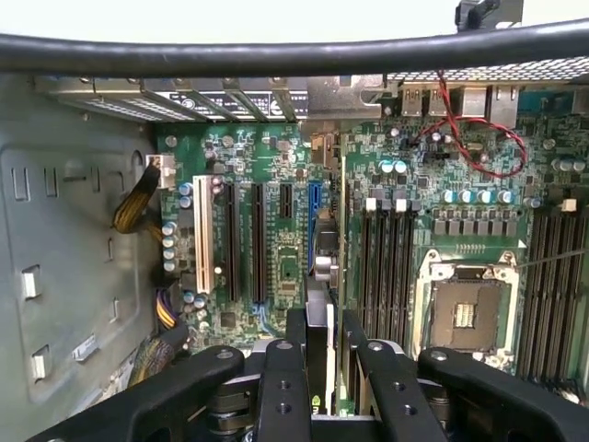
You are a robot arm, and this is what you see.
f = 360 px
Judging by eye, the spot at column 486, row 168 is 257 mm from the camera.
The Euclidean distance from the spot at column 413, row 341 to the spot at column 159, row 157 measures 229 mm.
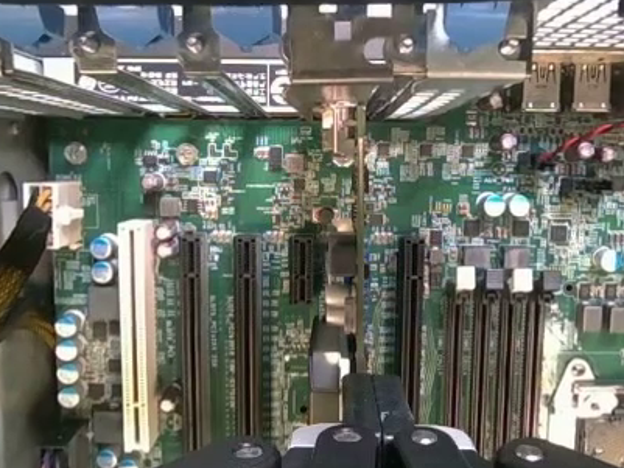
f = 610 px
Judging by eye, the spot at column 70, row 137 is 230 mm from the camera.
The Euclidean distance from the spot at column 297, row 20 to the spot at column 115, row 450 measures 187 mm.
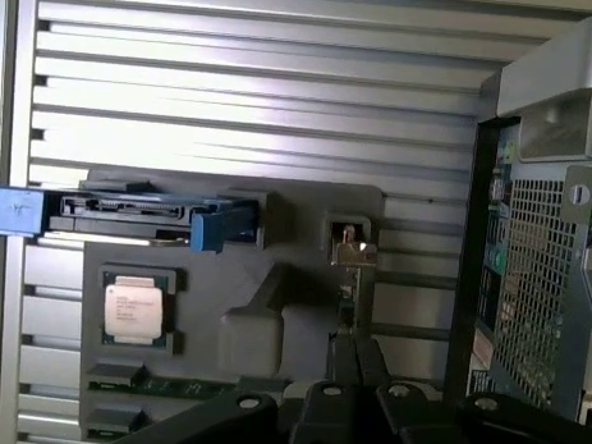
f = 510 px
Judging by eye, the spot at column 218, row 181 is 373 mm from the camera.
The Euclidean distance from the spot at column 218, row 181 to the spot at column 532, row 179 measures 213 mm.
